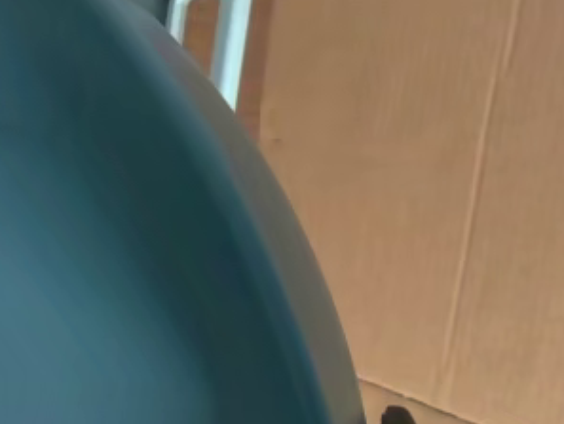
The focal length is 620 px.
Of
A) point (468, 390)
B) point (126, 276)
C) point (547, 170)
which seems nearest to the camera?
point (126, 276)

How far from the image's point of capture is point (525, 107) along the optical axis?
33.2 cm

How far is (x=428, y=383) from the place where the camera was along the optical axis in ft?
1.251

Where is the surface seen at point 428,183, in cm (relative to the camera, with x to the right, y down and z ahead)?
(9.0, -1.7, 37.2)

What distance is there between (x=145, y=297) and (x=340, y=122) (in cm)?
30.6

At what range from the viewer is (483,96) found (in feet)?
1.139

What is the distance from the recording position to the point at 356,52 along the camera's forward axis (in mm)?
400

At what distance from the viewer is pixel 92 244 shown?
124mm

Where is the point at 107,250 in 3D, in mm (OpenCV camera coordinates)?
(-33, 7, 123)

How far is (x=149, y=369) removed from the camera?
124 mm

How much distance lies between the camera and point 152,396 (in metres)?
0.125

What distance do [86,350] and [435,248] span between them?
27.8cm

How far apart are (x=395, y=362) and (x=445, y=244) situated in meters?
0.087

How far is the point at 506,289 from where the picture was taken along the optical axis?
0.344 m

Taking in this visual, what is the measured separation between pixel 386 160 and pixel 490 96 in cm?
7.7

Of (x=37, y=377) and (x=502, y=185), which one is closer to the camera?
(x=37, y=377)

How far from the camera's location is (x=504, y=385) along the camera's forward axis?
0.348 meters

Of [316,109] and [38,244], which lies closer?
[38,244]

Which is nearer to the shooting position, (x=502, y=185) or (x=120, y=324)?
(x=120, y=324)

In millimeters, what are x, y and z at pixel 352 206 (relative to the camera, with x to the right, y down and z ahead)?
(48, -4, 408)

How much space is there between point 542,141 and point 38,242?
279mm

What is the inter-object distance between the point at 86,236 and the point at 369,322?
0.306m

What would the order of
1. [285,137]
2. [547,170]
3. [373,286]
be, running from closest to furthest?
[547,170] < [373,286] < [285,137]
